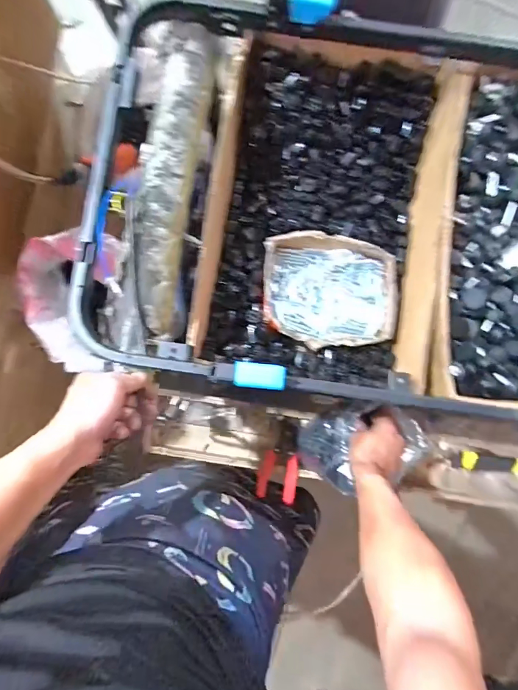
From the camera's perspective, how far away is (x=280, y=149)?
67.1 cm

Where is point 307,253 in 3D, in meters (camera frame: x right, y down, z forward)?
(0.076, -0.144, 0.651)

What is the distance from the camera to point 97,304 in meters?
0.524

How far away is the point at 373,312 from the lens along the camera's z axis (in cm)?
64.8

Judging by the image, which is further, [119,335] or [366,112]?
[366,112]

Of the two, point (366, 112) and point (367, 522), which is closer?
point (367, 522)

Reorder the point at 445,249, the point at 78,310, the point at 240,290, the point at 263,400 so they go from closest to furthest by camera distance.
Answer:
the point at 78,310 < the point at 445,249 < the point at 240,290 < the point at 263,400

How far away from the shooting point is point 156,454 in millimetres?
812

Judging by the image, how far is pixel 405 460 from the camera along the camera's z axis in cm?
67.3

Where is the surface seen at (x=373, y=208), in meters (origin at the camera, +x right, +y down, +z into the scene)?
(0.186, -0.222, 0.673)

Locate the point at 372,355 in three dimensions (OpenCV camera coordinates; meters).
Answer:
(0.171, 0.016, 0.624)

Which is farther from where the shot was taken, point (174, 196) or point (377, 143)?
point (377, 143)

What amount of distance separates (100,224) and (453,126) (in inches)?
19.58

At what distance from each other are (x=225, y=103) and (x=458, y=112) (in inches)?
12.76

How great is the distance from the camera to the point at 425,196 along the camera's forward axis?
620 mm

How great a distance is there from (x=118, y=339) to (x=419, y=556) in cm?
42.2

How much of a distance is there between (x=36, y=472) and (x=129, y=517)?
179 millimetres

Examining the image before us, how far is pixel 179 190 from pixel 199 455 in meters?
0.500

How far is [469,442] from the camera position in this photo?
0.855m

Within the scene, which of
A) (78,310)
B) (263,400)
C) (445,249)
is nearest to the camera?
(78,310)

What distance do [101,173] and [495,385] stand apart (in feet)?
1.911

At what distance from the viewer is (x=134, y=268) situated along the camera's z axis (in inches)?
20.93

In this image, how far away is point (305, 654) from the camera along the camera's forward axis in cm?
156.8
